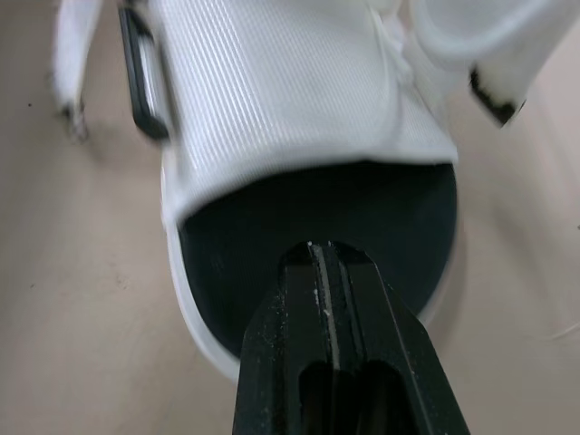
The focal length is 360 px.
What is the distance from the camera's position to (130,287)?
10.2 centimetres

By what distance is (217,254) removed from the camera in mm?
106

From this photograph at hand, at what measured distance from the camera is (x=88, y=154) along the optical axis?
0.391ft

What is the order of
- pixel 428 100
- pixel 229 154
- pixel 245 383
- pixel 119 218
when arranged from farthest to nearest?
pixel 428 100 → pixel 119 218 → pixel 229 154 → pixel 245 383

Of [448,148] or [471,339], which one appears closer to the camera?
[471,339]

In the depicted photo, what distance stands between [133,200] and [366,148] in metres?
0.073

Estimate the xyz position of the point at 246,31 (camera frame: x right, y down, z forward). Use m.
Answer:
(-0.012, -0.051, 0.095)

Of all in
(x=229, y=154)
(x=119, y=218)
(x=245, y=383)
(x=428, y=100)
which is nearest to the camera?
(x=245, y=383)

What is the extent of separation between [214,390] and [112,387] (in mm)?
26

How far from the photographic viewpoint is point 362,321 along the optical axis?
0.058 m

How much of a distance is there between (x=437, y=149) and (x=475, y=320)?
0.061m

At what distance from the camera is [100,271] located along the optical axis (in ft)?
0.338

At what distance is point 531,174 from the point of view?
142 mm

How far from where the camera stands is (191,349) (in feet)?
0.316

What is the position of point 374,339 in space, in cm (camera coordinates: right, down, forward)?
(1.3, 1.9, 5.6)

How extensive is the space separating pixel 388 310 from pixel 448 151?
0.096 metres

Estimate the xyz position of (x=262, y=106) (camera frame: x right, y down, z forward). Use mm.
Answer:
(-8, -28, 89)

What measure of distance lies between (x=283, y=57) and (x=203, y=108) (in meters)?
0.026

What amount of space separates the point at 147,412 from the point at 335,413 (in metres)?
0.057

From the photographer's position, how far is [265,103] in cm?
8.9

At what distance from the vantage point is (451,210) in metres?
0.137

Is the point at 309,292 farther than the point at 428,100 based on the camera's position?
No
